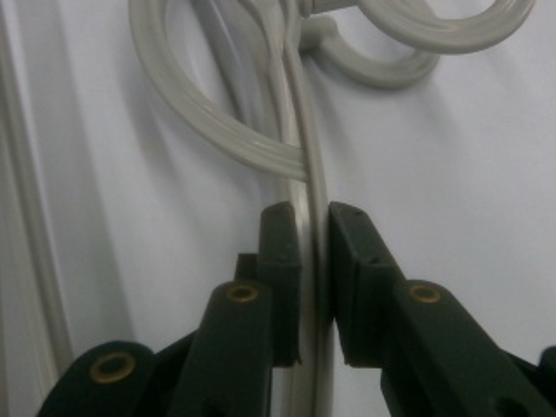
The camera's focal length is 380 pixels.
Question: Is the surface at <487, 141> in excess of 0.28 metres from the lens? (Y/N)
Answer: N

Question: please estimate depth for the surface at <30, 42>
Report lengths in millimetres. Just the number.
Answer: 151

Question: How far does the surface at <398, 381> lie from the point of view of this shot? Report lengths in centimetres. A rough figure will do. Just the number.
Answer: 7

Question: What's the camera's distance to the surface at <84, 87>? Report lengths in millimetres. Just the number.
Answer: 149

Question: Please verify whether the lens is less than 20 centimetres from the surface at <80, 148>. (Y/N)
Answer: Y

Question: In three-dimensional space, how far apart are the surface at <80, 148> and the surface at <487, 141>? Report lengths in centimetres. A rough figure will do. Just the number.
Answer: 17

